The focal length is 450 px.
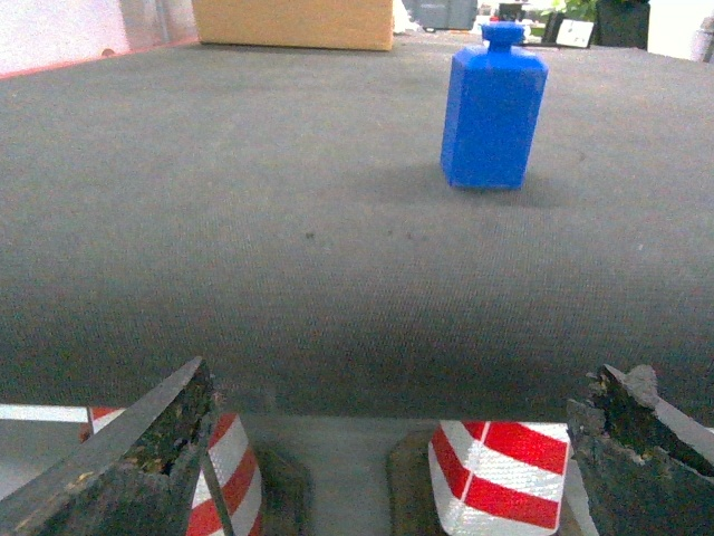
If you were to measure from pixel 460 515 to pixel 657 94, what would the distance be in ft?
2.39

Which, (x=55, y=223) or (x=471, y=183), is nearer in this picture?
(x=55, y=223)

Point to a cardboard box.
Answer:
[292,22]

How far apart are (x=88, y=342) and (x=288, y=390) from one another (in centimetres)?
9.0

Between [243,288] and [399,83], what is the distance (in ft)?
1.73

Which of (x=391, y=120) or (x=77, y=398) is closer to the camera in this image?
(x=77, y=398)

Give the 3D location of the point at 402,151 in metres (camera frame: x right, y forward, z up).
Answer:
(0.027, 0.341, 0.097)

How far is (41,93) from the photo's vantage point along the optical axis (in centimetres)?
50.2

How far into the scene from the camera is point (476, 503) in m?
0.77

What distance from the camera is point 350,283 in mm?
198

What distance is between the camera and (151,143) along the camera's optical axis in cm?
34.8

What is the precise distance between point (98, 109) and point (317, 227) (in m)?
0.35

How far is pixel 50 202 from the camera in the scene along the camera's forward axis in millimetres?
247

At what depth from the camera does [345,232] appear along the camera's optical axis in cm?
22.6

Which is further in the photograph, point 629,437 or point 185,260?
point 185,260

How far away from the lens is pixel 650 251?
8.64 inches

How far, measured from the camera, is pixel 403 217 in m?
0.24

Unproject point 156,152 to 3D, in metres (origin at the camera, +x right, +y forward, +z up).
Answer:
(-0.154, 0.328, 0.093)
